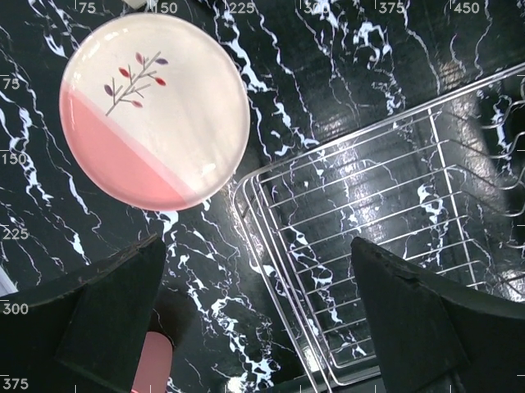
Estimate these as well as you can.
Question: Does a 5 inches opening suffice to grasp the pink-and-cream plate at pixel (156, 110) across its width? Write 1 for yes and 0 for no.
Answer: 0

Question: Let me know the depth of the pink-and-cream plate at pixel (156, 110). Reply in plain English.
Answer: Around 13.9 inches.

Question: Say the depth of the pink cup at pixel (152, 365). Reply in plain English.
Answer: It's about 14.1 inches away.

